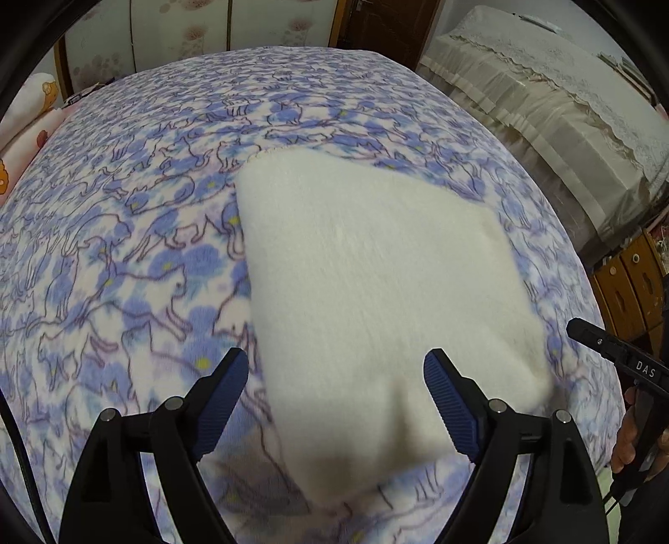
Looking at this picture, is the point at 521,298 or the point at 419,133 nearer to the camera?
the point at 521,298

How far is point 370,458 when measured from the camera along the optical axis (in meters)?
0.122

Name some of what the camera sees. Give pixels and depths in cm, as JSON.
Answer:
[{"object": "blanket", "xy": [126, 234], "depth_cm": 23.2}, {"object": "cream-white fleecy garment", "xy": [376, 293], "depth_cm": 16.9}]

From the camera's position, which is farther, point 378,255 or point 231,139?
point 231,139

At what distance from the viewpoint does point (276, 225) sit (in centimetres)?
18.8

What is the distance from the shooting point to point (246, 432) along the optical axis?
0.549 ft

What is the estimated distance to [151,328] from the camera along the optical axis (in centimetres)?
18.7

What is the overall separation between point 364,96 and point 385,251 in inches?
20.18

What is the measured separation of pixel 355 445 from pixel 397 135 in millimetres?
470

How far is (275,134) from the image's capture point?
353mm

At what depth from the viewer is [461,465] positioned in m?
0.171

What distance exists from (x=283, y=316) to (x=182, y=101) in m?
0.622

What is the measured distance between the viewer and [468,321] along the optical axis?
0.186m

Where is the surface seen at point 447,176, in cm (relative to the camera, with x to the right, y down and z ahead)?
(19.2, -18.0, 37.9)

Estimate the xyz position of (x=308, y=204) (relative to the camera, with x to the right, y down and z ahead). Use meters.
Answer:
(-0.020, -0.064, 0.202)

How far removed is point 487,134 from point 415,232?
0.556 m

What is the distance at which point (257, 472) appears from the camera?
154 mm
